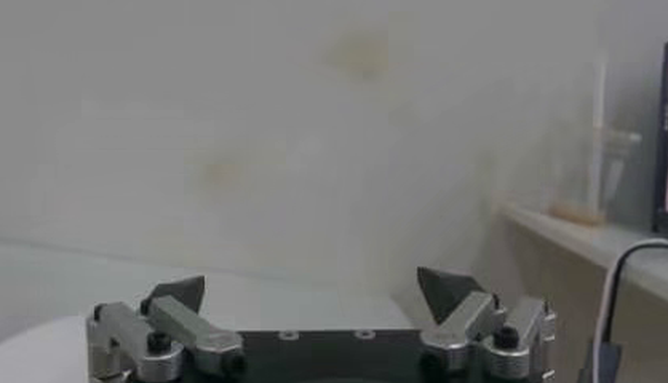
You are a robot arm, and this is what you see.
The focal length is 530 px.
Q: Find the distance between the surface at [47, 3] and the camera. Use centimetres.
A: Approximately 62 cm.
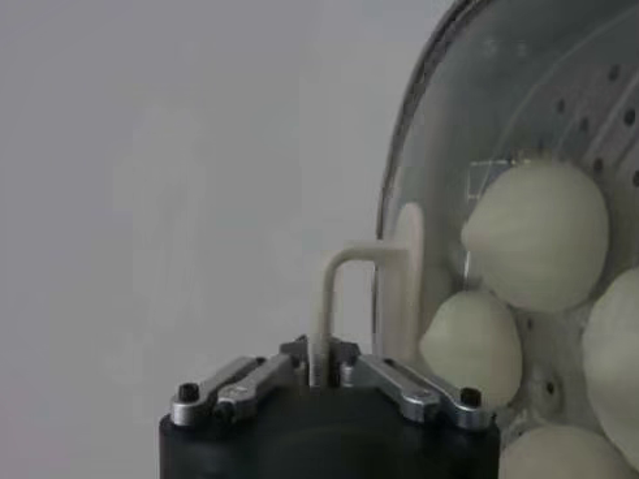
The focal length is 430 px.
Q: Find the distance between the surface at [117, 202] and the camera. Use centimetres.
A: Approximately 47 cm.
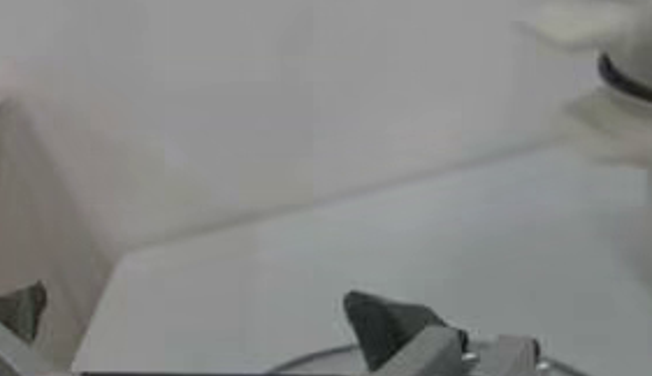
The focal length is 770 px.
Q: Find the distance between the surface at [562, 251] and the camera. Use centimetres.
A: Approximately 58 cm.
